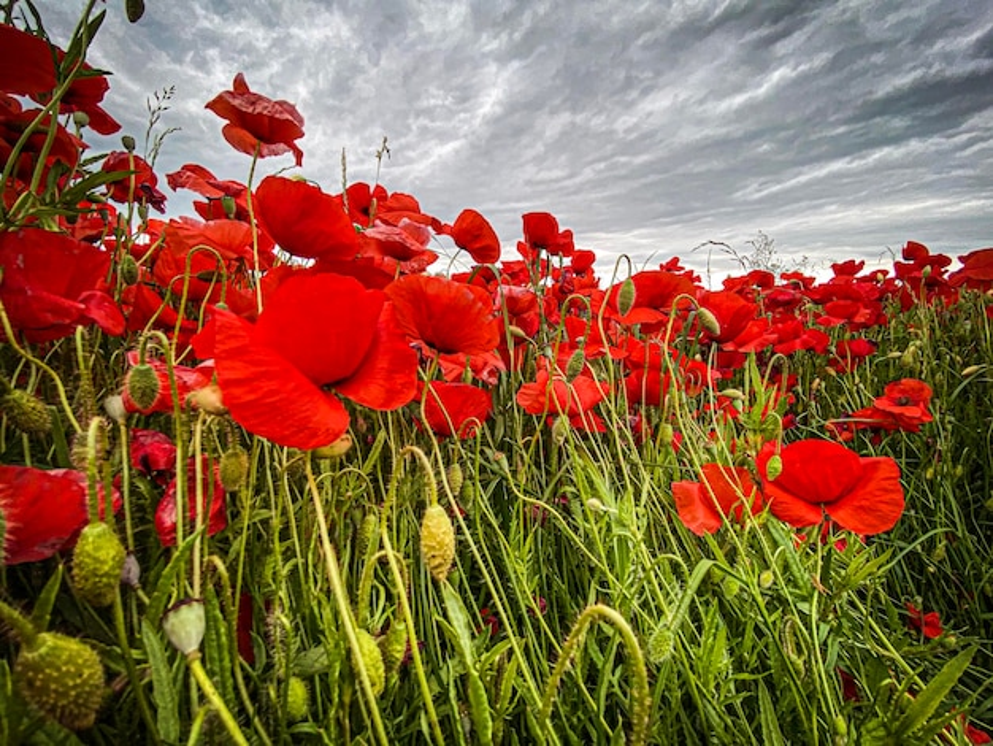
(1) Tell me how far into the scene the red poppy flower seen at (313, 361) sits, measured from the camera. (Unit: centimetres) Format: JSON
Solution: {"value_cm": 24.8}
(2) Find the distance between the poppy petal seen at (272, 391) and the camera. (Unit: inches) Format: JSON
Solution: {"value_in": 9.0}
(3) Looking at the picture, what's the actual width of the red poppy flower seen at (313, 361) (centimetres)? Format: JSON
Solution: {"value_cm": 7.0}
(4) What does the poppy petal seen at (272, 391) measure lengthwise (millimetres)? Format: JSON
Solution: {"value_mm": 58}
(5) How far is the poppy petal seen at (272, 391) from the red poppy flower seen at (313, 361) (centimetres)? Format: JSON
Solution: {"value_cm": 2.4}
